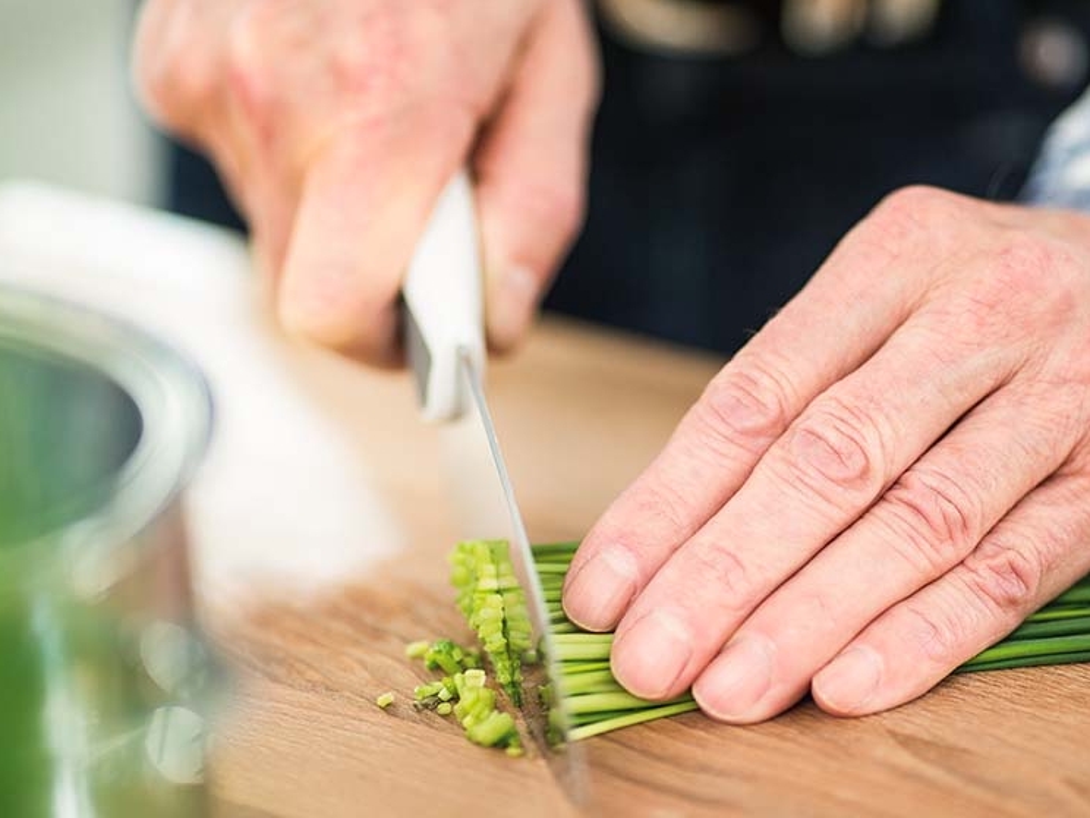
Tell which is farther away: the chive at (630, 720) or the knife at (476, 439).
the knife
